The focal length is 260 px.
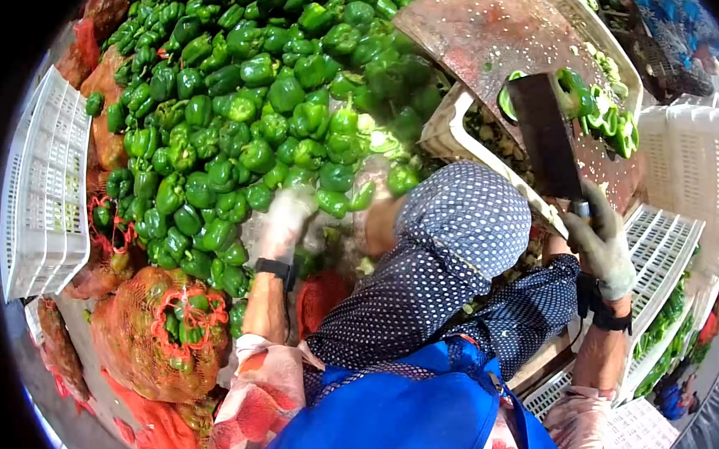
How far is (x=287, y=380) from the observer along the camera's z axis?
8.84 inches

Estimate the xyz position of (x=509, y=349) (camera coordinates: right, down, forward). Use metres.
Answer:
(0.274, 0.231, 0.375)

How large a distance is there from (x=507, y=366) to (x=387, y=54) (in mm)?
692

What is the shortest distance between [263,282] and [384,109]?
1.414 feet

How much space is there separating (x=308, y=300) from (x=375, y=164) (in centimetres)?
38.8

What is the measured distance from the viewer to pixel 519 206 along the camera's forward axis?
201 mm

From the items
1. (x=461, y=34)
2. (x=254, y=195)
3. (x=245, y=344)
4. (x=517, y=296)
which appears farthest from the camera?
(x=254, y=195)

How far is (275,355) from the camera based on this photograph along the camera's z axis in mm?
275

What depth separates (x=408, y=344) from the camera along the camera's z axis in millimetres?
278

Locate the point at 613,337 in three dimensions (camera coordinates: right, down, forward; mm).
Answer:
(302, 132, 169)

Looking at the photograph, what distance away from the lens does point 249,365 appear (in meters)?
0.277

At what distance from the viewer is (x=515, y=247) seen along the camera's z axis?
20.4 centimetres

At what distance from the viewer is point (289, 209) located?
418mm

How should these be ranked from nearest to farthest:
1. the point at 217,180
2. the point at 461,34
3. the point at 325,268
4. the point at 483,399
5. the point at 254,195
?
the point at 483,399 → the point at 461,34 → the point at 217,180 → the point at 254,195 → the point at 325,268

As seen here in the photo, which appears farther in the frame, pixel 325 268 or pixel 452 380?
pixel 325 268

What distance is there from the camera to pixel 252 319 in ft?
1.102

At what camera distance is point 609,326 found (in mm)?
176

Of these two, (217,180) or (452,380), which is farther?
(217,180)

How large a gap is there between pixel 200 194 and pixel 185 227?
0.089 meters

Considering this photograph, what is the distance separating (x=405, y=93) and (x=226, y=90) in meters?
0.423

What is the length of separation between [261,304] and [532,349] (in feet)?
1.625

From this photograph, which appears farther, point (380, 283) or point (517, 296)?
point (517, 296)

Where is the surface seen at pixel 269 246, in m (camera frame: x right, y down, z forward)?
(-0.144, 0.032, 0.389)
